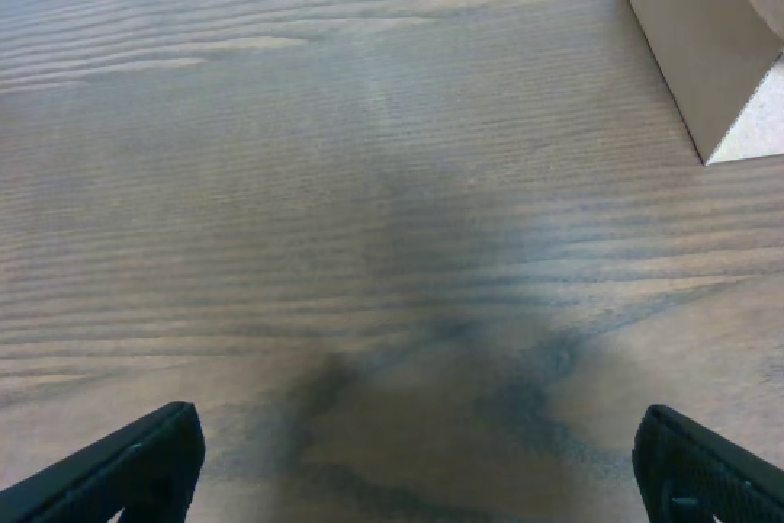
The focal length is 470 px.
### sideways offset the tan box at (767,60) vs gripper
My estimate is 11.9 cm right.

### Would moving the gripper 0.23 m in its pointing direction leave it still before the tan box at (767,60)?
no

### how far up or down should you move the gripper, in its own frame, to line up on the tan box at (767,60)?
Go 6.4 cm up.

